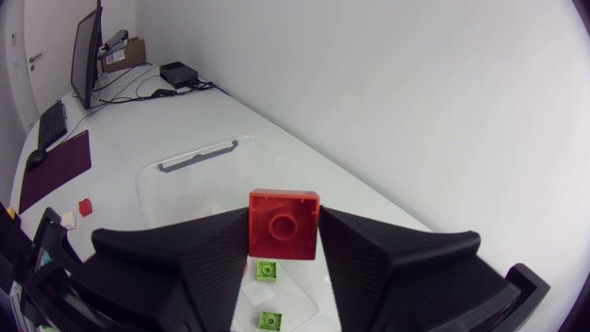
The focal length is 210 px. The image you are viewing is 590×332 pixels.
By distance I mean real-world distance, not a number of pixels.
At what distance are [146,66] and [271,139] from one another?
105.9 cm

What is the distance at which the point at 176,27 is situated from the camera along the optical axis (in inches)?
34.96

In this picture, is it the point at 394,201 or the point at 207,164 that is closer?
the point at 207,164

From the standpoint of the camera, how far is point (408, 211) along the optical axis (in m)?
0.49

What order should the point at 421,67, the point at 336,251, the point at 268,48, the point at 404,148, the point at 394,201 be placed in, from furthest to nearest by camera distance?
the point at 268,48
the point at 394,201
the point at 404,148
the point at 421,67
the point at 336,251

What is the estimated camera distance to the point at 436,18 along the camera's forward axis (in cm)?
26.4

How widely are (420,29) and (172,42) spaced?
1289mm

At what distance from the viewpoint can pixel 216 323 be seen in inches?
2.56

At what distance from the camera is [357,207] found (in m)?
0.47

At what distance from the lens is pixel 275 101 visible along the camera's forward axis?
25.42 inches

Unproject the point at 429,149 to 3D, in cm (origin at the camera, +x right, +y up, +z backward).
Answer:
(29.1, 3.2, -39.9)

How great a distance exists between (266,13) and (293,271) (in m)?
0.65

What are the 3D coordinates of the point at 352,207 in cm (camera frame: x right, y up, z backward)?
(12.9, -9.4, -47.0)

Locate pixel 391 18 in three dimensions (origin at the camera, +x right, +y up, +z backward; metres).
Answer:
(0.198, 0.293, -0.325)

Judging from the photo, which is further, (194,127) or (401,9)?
(194,127)

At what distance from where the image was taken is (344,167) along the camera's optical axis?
0.58m

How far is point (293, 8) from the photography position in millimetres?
449

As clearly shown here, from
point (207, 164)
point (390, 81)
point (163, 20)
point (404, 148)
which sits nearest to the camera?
point (207, 164)

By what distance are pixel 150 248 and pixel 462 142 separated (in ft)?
1.60

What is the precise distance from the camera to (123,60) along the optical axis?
1.34 meters

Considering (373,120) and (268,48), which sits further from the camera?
(268,48)

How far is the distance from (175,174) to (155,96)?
25.81 inches

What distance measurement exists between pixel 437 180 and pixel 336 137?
0.28 m
